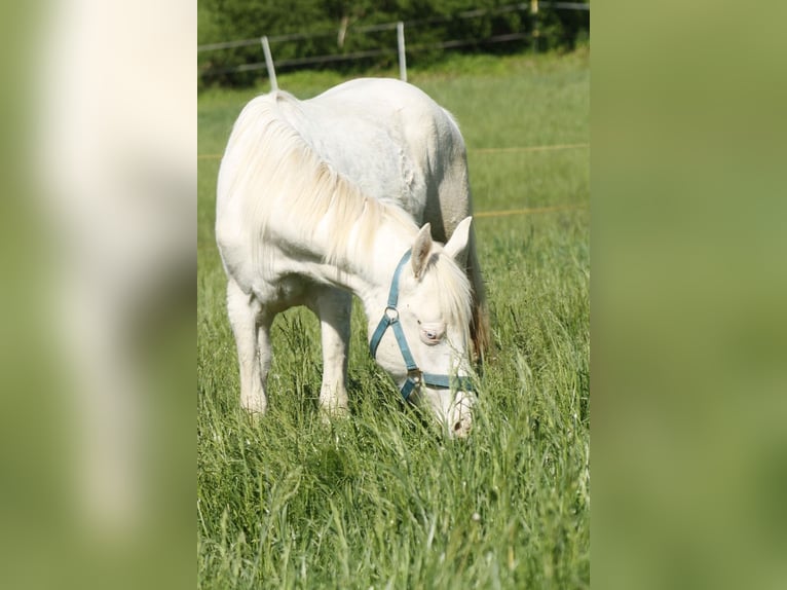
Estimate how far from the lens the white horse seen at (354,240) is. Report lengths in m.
3.740 metres
